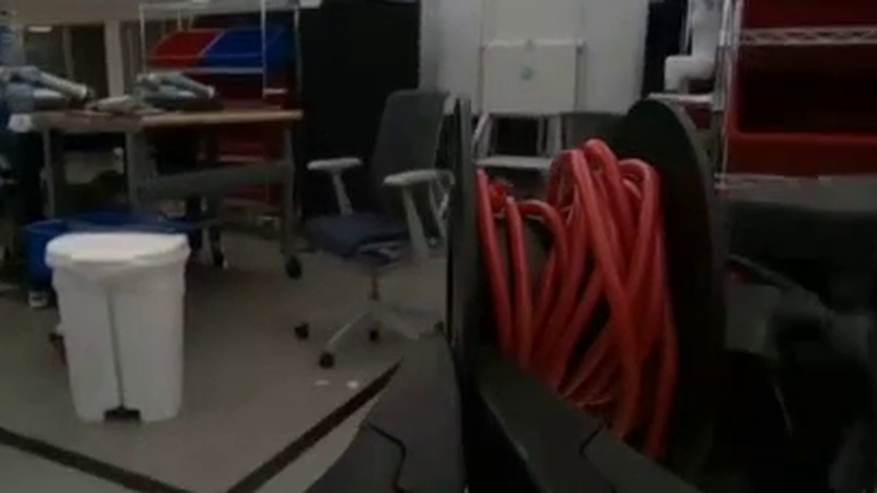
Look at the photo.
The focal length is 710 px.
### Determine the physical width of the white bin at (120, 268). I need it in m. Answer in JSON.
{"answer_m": 0.38}

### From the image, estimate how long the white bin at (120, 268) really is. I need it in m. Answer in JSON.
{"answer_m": 0.60}

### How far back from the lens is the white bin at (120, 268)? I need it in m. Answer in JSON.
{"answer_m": 2.23}

